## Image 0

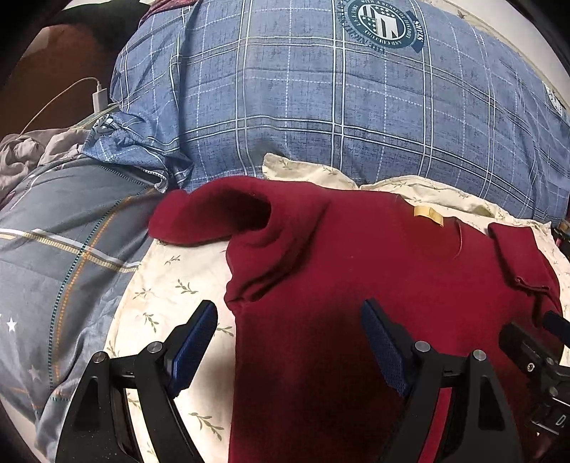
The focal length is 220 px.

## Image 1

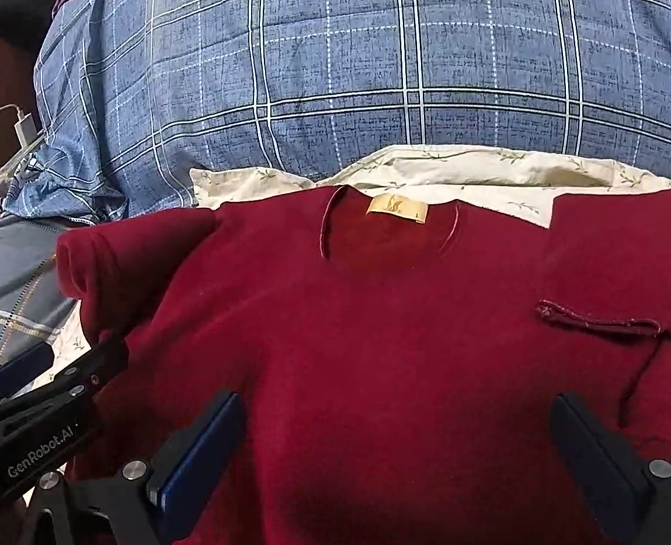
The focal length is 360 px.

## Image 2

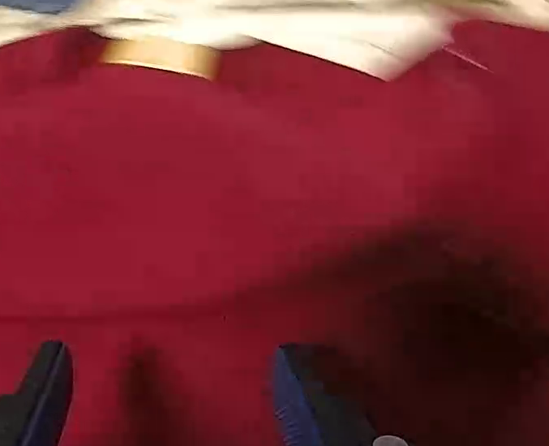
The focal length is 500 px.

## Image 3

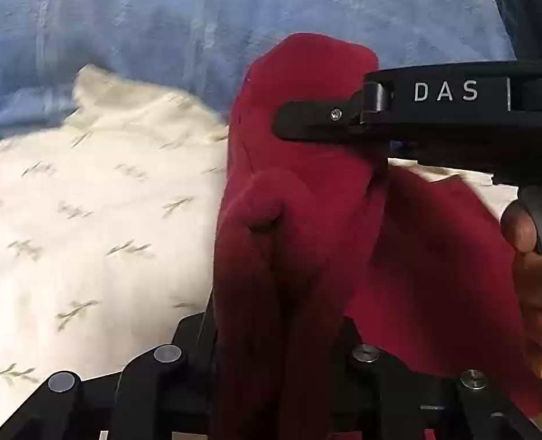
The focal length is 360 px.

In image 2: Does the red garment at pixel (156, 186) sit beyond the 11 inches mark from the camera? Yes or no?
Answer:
No
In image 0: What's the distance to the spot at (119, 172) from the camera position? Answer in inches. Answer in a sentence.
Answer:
Looking through the camera, the spot at (119, 172) is about 10.2 inches away.
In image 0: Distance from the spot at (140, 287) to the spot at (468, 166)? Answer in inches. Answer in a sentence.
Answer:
Between the spot at (468, 166) and the spot at (140, 287), the distance is 20.4 inches.
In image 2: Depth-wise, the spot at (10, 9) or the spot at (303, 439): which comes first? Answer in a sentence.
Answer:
The nearer to the camera, of the spot at (10, 9) and the spot at (303, 439), is the spot at (303, 439).
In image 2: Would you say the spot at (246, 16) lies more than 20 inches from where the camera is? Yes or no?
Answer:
No
